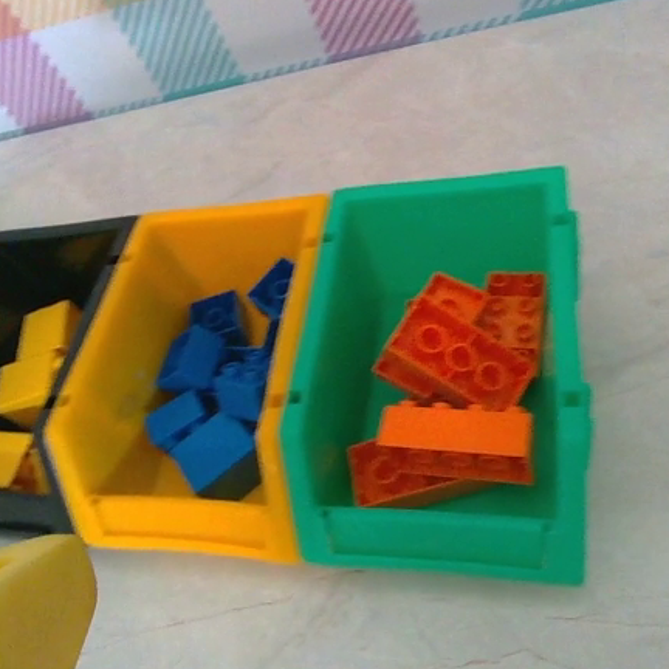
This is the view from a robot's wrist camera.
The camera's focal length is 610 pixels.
Question: Depth estimate for the containers located at x=431, y=547, please. No need to be exact. Tell me briefly.
Answer: Looks like 243mm.

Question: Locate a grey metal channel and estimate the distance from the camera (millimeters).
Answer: This image doesn't seem to have a grey metal channel in it.

